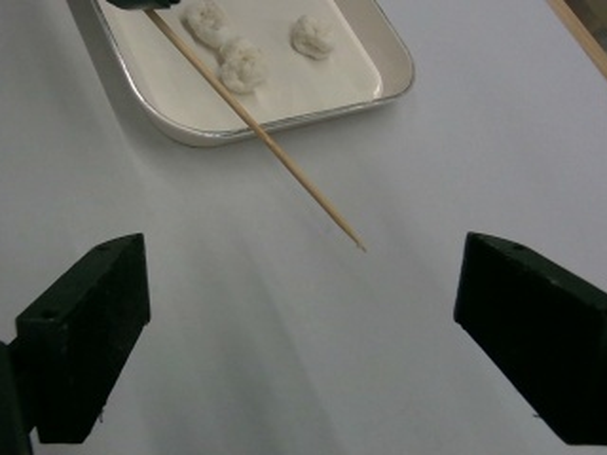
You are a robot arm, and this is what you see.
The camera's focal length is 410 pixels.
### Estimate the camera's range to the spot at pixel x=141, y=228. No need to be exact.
6 inches

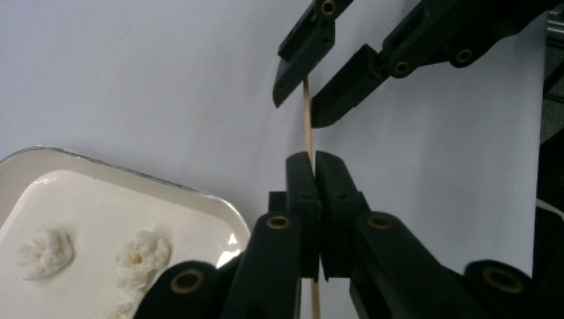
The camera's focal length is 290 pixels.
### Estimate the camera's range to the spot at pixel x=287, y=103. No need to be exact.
7 inches

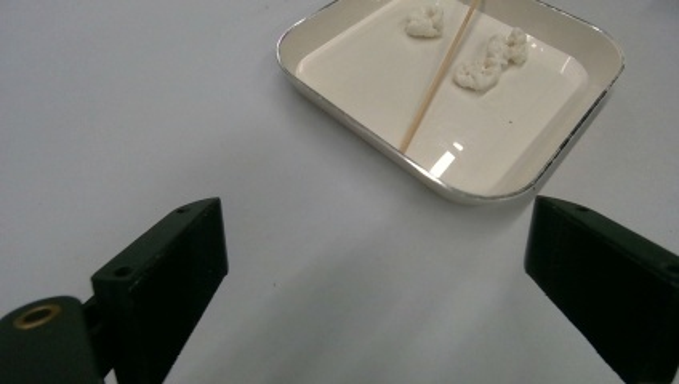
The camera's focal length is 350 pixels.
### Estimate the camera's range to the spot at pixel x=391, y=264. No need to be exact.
6 inches

